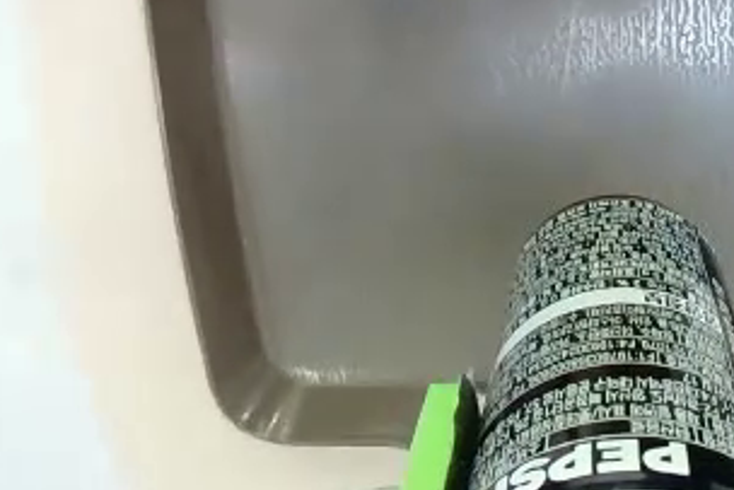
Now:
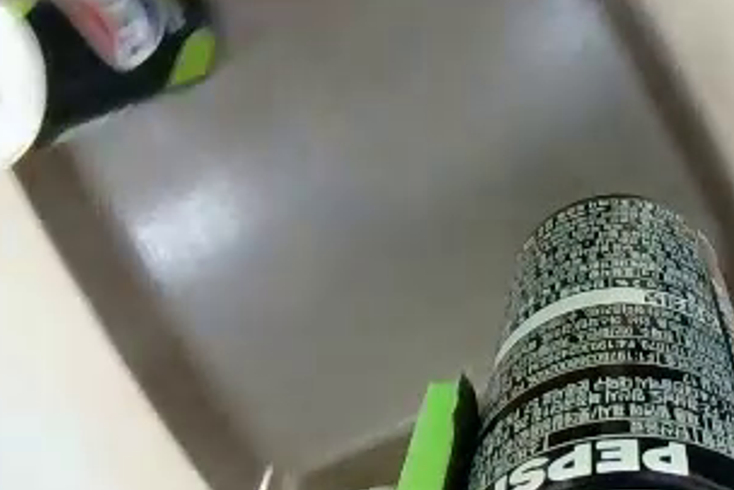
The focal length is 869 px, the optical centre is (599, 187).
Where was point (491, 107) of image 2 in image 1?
[667, 115]
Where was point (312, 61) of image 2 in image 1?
out of view
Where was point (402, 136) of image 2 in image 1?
[571, 105]
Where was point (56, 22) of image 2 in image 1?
out of view
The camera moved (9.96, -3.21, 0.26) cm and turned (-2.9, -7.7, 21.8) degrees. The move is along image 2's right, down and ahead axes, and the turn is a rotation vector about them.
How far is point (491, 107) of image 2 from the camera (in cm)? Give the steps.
Same point in image 1: (667, 115)
Lens distortion: small
With the camera's turn undone = (667, 115) rotated by (2.9, 7.7, -21.8) degrees = (743, 27)
Disparity in x = 743 - 491 = 252 px
Pixels from centre = 743 - 599 = 144 px
Depth = (focal length * move right - pixels from centre * move ahead) / disparity = (869 * 9.96 - 144 * 0.26) / 252 = (8655.24 - 37.44) / 252 = 8617.8 / 252 = 34.2 cm
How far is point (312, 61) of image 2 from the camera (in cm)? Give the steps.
Same point in image 1: out of view, so can't triangulate
Depth by eye ~ 34.0 cm
